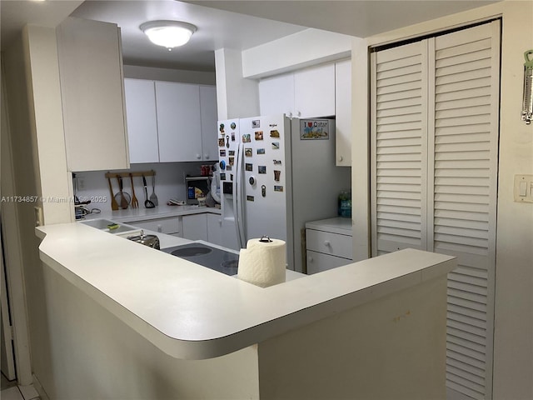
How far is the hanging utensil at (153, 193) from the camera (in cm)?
461.3
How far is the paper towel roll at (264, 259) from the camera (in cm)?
118.8
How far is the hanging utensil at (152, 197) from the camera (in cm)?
452.1
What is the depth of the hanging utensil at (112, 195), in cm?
435.5
